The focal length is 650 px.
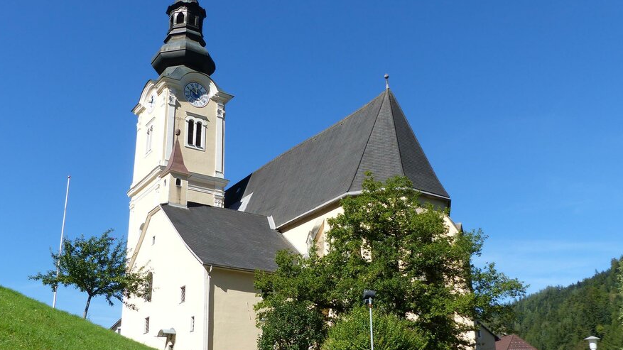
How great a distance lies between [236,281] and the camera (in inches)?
1047

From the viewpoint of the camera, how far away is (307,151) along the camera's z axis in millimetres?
38368

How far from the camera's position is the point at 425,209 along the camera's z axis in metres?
25.7

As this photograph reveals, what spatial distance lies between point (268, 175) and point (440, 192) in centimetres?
1419

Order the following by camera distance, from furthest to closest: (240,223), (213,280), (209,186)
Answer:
(209,186)
(240,223)
(213,280)

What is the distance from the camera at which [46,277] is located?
2876cm

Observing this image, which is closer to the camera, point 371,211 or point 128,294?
point 371,211

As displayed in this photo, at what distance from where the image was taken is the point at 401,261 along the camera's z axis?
22028mm

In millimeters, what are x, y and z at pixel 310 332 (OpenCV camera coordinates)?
(-50, 5463, 22621)

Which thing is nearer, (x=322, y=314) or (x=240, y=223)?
(x=322, y=314)

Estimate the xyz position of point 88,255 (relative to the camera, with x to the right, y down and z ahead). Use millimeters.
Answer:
(-9790, 3523, 28553)

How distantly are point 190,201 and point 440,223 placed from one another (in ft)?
67.5

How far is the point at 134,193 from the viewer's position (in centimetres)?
4374

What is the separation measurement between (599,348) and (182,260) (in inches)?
2671

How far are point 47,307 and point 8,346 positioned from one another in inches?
299

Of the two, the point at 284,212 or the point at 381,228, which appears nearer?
the point at 381,228

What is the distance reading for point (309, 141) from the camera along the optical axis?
1545 inches

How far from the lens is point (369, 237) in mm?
22343

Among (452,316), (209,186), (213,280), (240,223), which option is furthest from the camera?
(209,186)

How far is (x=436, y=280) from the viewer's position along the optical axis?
2231 cm

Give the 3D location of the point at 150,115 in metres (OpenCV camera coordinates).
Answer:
(-10.76, -4.00, 43.60)

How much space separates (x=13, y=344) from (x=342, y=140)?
2349 centimetres

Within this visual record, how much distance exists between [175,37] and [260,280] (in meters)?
25.3
